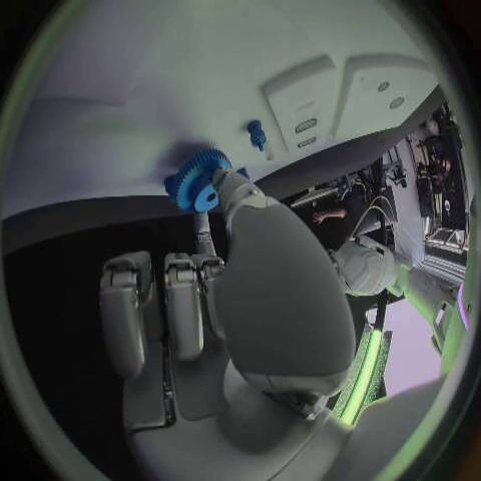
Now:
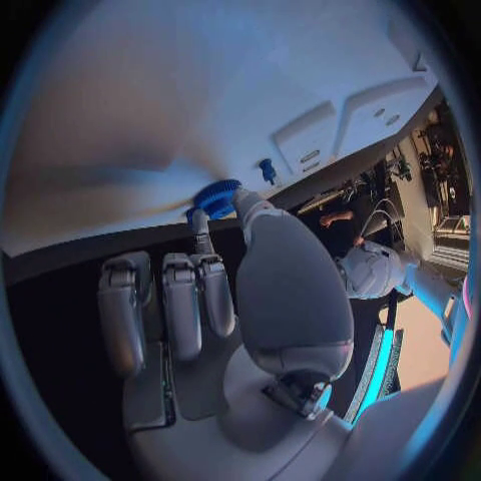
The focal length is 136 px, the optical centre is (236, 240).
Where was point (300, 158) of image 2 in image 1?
[294, 126]
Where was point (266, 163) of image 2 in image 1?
[254, 126]
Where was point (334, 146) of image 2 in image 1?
[332, 123]
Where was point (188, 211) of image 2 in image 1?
[167, 181]
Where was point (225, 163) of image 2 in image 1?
[206, 118]
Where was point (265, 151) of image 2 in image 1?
[253, 109]
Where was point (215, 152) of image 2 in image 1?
[192, 99]
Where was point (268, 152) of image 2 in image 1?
[256, 111]
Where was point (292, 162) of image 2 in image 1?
[285, 129]
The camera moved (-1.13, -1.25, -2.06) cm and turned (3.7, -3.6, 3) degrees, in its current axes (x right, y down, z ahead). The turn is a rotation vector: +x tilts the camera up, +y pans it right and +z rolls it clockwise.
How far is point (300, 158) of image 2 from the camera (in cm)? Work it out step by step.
In image 1: (294, 126)
Lens distortion: too large to triangulate
Depth ≈ 12.8 cm
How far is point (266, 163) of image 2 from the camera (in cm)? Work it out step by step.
In image 1: (254, 126)
Lens distortion: too large to triangulate
Depth ≈ 12.7 cm
